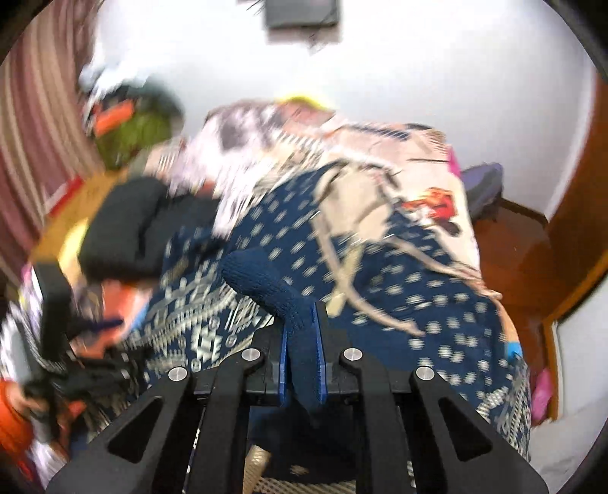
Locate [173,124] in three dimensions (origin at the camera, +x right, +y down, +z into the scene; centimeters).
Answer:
(-92.6, -96.8, 140.1)

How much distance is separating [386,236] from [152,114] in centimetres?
170.8

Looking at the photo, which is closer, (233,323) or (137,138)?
(233,323)

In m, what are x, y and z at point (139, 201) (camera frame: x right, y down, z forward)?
(-0.313, -0.101, 0.383)

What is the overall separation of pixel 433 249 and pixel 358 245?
0.090 m

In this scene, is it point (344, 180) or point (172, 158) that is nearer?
point (344, 180)

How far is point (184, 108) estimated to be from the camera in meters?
1.299

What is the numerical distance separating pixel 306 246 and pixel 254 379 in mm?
209

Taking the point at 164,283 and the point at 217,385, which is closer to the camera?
the point at 217,385

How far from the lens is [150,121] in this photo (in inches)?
46.63

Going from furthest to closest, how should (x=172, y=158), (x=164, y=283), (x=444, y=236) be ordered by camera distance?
(x=172, y=158), (x=444, y=236), (x=164, y=283)

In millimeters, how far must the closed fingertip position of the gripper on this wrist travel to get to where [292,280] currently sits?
125

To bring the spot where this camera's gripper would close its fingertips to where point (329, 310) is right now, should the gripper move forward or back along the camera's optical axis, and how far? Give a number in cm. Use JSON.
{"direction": "forward", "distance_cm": 9.5}

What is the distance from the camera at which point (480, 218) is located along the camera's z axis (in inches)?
42.69

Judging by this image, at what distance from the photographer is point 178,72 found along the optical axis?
42.48 inches

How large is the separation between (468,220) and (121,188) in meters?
0.833

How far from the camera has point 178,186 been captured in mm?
490

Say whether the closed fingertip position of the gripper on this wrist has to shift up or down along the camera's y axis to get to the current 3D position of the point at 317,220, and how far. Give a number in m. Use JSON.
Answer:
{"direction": "up", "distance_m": 0.074}

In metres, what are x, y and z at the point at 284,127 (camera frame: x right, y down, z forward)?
(-0.033, -0.345, 0.581)

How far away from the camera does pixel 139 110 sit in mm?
1050

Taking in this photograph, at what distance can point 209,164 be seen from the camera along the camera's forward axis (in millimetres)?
497

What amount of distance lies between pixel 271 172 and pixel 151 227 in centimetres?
24.7

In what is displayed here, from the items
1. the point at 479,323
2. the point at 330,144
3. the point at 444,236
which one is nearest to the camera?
the point at 479,323

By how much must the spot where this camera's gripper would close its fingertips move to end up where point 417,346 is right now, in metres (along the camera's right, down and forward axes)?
(0.109, 0.049, 0.051)

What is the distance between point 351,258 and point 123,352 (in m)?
0.259

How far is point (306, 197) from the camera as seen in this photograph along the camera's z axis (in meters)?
0.309

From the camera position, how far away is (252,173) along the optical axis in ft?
1.375
